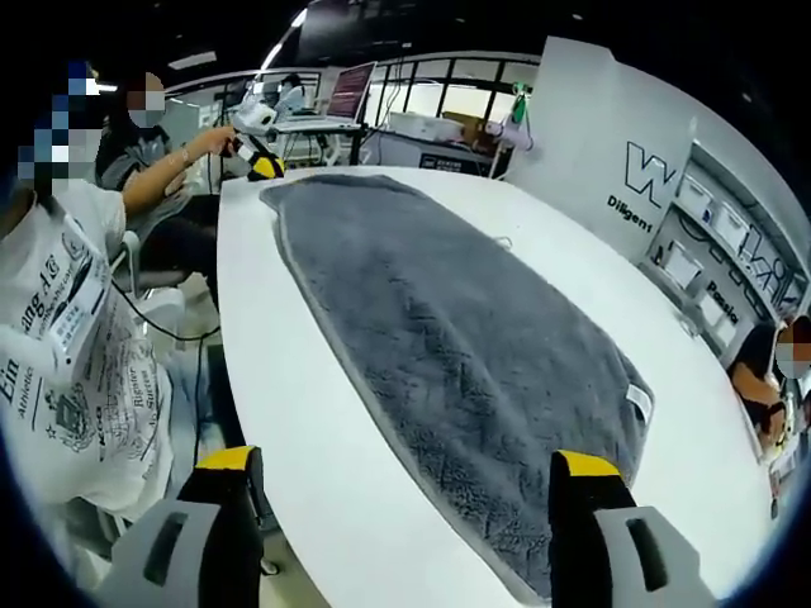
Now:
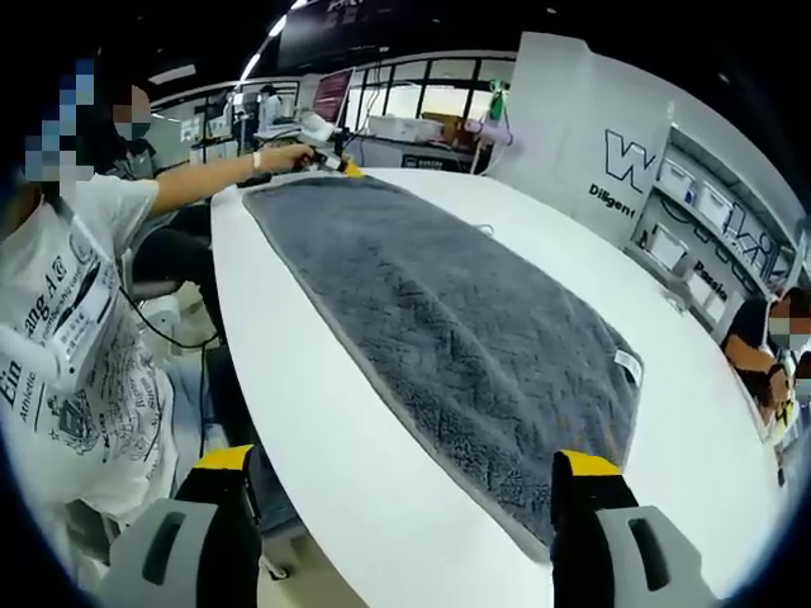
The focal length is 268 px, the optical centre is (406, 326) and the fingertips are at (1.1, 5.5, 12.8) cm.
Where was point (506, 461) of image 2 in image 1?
[506, 512]
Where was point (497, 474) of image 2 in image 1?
[496, 524]
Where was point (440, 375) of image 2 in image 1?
[447, 413]
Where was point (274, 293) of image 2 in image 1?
[277, 304]
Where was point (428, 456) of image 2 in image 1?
[428, 501]
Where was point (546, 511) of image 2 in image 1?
[540, 559]
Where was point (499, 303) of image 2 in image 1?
[514, 329]
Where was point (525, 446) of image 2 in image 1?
[527, 493]
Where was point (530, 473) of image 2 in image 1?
[529, 523]
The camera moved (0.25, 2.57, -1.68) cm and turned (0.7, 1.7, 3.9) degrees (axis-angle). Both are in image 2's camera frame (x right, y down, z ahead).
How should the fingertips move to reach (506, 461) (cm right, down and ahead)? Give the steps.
Match in image 1: (506, 512)
Lens distortion: too large to triangulate
Depth by eye ≈ 15.3 cm
Right of the camera ≈ 6.6 cm
Down from the camera ≈ 9.0 cm
Offset = (right, down, depth) - fingertips = (6.6, 9.0, 15.3) - (1.1, 5.5, 12.8) = (5.5, 3.5, 2.5) cm
Between the fingers? no
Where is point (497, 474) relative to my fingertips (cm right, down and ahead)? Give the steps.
Match in image 1: (496, 524)
Lens distortion: too large to triangulate
Depth by eye ≈ 14.7 cm
Right of the camera ≈ 5.9 cm
Down from the camera ≈ 9.6 cm
Offset = (right, down, depth) - fingertips = (5.9, 9.6, 14.7) - (1.1, 5.5, 12.8) = (4.8, 4.1, 1.9) cm
Between the fingers? no
